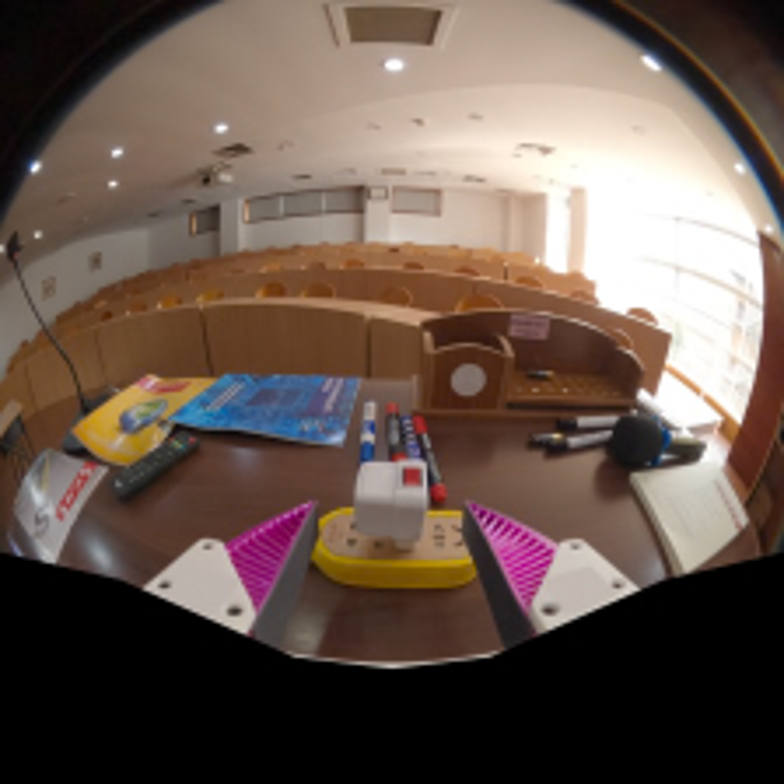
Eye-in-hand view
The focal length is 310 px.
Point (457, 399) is 2.9 centimeters above the table.
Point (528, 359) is 5.8 centimeters above the table.
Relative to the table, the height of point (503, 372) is 7.3 centimeters.
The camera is 23.4 centimeters above the table.
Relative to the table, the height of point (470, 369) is 7.6 centimeters.
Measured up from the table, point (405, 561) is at 3.4 centimeters.
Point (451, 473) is 0.0 centimeters above the table.
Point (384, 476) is 9.8 centimeters above the table.
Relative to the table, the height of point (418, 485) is 9.9 centimeters.
